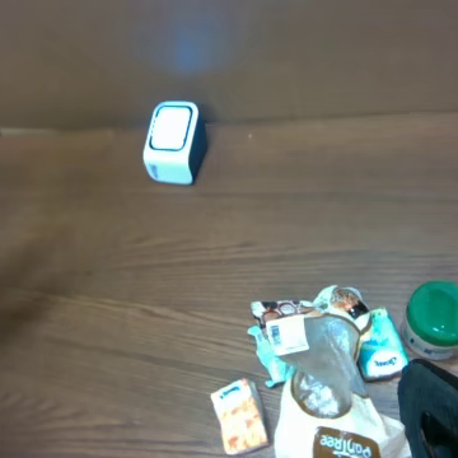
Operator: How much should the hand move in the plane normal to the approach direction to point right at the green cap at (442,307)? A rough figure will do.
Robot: right 25 cm, then down 18 cm
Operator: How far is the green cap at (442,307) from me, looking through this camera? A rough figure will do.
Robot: about 43 cm
